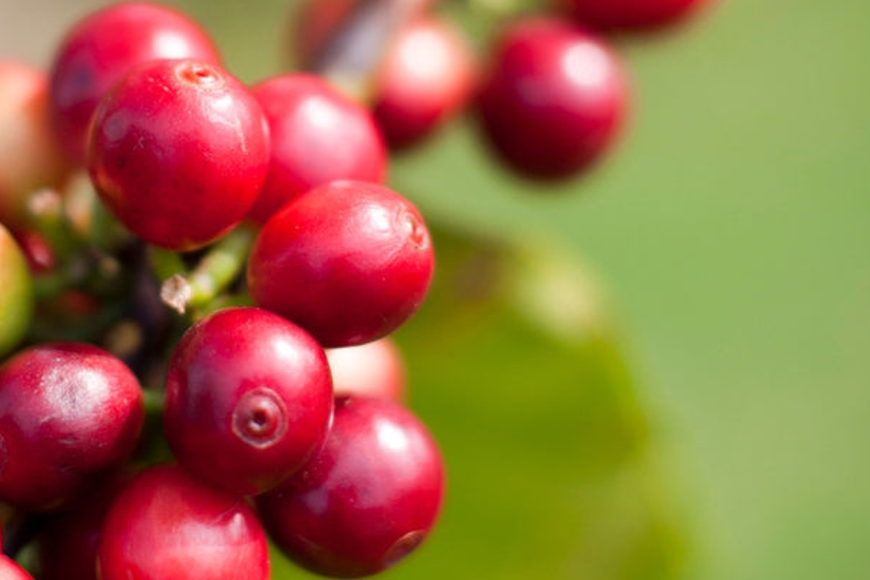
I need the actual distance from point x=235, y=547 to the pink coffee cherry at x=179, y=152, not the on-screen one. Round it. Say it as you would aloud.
Three centimetres
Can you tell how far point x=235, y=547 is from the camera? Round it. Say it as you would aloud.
Fifteen centimetres
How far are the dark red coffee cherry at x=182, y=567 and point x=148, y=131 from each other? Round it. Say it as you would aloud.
Three centimetres
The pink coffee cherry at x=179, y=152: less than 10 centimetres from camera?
No
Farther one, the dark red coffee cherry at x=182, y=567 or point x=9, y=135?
Point x=9, y=135
